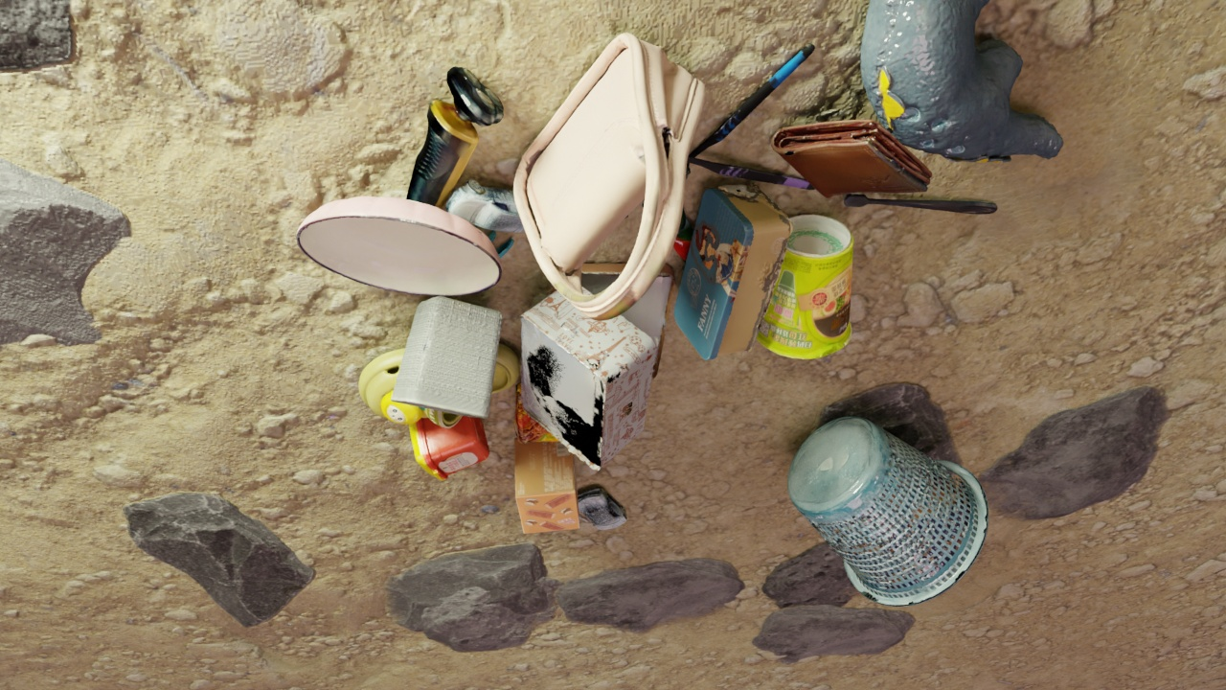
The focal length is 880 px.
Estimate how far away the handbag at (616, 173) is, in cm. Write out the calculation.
Edge pixels: (701, 81), (549, 281)
Real size ≈ 21.0 cm
Size in pixels = √((701 − 549)² + (281 − 81)²) = 251 px
Depth = focal length × real size / size in pixels = 880 × 21.0 / 251 = 73.6 cm
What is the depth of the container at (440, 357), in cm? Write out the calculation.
Edge pixels: (464, 301), (440, 411)
Real size ≈ 11.9 cm
Size in pixels = √((464 − 440)² + (411 − 301)²) = 113 px
Depth = focal length × real size / size in pixels = 880 × 11.9 / 113 = 92.7 cm
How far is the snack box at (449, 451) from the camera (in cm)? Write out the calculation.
Edge pixels: (413, 448), (488, 448)
Real size ≈ 9.3 cm
Size in pixels = 488 − 413 = 75 px
Depth = focal length × real size / size in pixels = 880 × 9.3 / 75 = 109.1 cm
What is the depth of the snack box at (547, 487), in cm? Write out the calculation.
Edge pixels: (541, 442), (549, 532)
Real size ≈ 12.0 cm
Size in pixels = √((549 − 541)² + (532 − 442)²) = 90 px
Depth = focal length × real size / size in pixels = 880 × 12.0 / 90 = 117.3 cm
